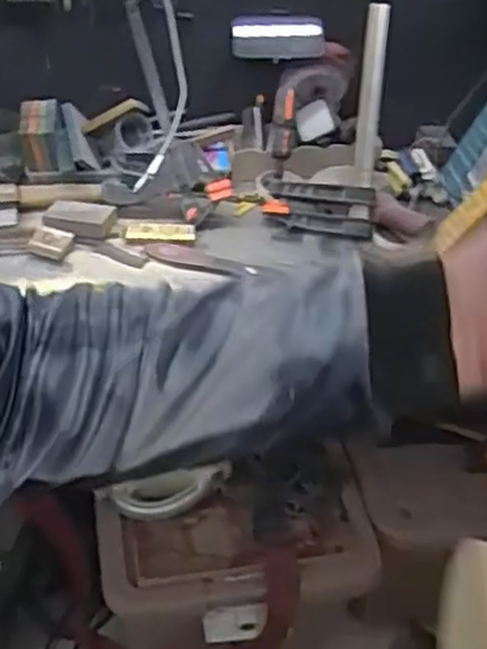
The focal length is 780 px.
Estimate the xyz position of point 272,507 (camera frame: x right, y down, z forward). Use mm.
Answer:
(44, 287, 1288)

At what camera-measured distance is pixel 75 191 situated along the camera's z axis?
127.9 cm

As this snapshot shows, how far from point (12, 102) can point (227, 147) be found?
1.253ft

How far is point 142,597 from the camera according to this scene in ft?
3.973

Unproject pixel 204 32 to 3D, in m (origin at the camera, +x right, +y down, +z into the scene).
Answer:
(-0.063, -0.486, 1.251)

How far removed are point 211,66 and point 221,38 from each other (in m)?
0.049

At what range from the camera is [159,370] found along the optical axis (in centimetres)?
38.6

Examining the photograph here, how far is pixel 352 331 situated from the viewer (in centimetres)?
38.0

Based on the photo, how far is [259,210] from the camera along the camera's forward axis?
1282mm

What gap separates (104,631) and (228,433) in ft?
3.837

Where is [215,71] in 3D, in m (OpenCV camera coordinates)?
(-0.047, -0.433, 1.294)

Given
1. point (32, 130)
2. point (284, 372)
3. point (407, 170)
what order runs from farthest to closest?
point (407, 170), point (32, 130), point (284, 372)

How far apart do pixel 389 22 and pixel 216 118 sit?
1.123 ft

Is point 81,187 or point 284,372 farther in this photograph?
point 81,187

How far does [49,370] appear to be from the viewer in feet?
1.294

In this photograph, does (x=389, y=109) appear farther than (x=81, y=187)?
Yes

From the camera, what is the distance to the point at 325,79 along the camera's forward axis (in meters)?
1.345

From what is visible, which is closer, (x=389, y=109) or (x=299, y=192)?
(x=299, y=192)

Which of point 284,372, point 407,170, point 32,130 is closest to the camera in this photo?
point 284,372

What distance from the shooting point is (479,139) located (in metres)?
1.338

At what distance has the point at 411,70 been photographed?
4.538 feet

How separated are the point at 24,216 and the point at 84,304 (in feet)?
2.896

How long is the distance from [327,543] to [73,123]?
0.774 meters
